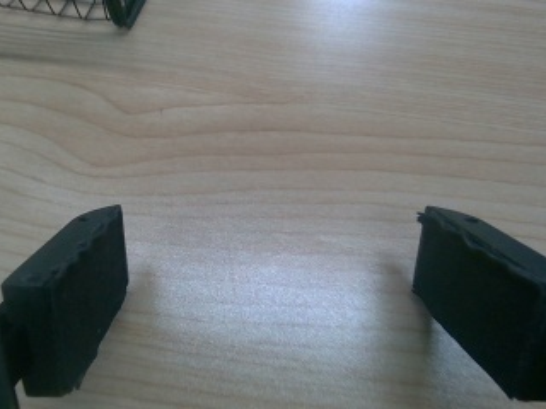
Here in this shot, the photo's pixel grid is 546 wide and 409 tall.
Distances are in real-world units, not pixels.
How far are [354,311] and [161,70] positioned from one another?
0.12m

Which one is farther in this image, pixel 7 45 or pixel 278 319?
pixel 7 45

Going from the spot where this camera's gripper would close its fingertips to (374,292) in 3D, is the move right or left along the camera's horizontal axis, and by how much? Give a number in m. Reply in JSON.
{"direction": "right", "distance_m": 0.030}

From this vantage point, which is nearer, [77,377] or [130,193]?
[77,377]

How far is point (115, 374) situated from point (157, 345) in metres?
0.01

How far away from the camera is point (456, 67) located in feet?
0.51

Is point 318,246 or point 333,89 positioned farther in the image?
point 333,89

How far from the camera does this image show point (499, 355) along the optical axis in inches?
2.77

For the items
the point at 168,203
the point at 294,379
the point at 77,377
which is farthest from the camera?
the point at 168,203

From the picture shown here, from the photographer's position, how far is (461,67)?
15.6 centimetres

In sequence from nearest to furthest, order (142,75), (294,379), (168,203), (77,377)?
(77,377) < (294,379) < (168,203) < (142,75)

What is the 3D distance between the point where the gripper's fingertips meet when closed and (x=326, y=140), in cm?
4.1

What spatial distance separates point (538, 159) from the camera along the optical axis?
0.442 ft

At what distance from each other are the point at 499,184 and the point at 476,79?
5.0 cm

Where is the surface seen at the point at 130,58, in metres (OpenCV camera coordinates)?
(-0.060, -0.061, 0.150)

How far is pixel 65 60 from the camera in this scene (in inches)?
5.82

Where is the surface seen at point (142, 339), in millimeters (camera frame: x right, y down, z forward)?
(-35, 36, 96)

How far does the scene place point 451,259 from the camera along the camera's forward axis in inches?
3.18

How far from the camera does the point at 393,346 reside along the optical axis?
0.330 feet

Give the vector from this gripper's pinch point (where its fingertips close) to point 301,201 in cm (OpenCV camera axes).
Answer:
(1.1, -0.7, 0.8)

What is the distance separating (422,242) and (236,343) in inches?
2.09

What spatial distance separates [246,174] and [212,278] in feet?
0.12

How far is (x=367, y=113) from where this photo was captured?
0.14 metres

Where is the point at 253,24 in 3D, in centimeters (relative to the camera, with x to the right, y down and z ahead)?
(-0.9, -8.0, 16.4)

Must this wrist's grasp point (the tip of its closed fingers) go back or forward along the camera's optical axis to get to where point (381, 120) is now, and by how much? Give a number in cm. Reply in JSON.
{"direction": "forward", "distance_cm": 2.7}

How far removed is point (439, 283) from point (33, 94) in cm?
15.4

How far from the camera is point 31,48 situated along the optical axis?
0.15 meters
